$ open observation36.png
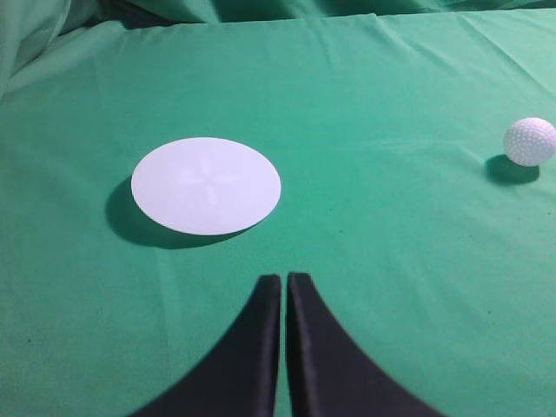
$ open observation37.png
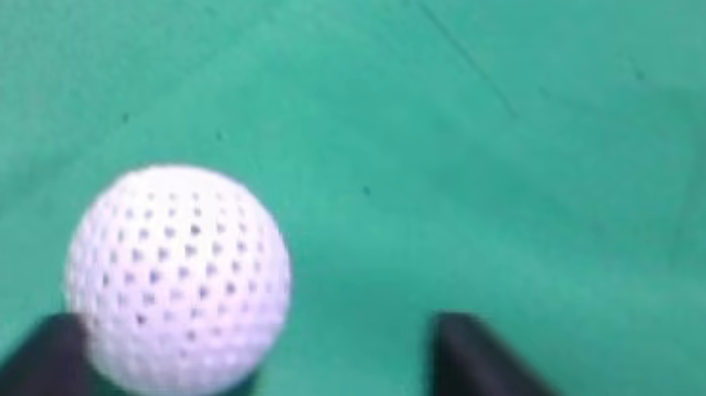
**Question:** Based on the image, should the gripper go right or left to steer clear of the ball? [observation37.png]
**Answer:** right

